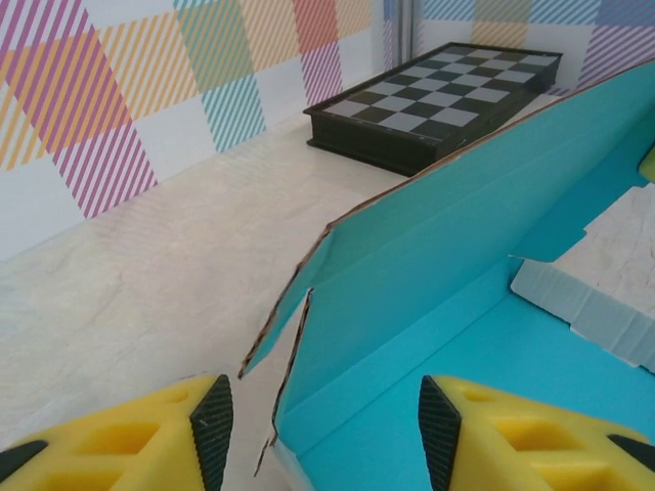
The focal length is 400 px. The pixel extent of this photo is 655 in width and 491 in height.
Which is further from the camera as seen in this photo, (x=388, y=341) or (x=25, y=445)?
(x=388, y=341)

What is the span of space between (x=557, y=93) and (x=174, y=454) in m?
0.698

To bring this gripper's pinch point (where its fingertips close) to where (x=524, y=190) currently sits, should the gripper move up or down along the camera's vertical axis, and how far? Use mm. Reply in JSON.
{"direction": "up", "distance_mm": 59}

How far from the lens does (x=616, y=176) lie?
0.204 meters

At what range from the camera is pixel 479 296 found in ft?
0.873

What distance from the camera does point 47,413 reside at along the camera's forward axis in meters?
0.248

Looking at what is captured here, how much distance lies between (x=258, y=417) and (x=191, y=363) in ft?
0.212

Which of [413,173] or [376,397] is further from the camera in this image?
[413,173]

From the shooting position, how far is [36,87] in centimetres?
35.2

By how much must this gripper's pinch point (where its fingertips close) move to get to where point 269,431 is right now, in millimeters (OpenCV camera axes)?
(-30, 69, 132)

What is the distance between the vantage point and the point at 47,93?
360mm

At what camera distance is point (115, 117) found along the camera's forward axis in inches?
16.13

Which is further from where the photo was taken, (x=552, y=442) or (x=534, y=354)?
(x=534, y=354)

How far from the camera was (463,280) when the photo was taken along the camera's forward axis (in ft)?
0.778

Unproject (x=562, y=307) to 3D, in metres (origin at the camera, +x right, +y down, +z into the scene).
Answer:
(0.157, 0.040, 0.261)

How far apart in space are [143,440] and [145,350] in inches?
9.16

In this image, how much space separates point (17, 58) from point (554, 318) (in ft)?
1.528

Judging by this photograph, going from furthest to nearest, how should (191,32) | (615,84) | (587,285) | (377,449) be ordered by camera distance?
(191,32) → (587,285) → (377,449) → (615,84)

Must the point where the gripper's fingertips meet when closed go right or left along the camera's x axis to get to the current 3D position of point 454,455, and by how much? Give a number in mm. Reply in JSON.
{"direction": "right", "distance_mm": 23}

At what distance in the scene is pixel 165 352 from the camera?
27.6cm

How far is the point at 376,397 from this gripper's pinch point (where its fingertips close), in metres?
0.149

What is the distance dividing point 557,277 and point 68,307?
365mm

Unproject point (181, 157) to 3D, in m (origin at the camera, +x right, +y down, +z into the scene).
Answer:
(-0.169, -0.108, 0.483)

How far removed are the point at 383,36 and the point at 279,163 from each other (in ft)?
1.242

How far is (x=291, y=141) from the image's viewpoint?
526 millimetres

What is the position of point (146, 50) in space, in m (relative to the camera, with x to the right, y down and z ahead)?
(-0.181, -0.203, 0.412)

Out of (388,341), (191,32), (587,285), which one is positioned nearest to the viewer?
(388,341)
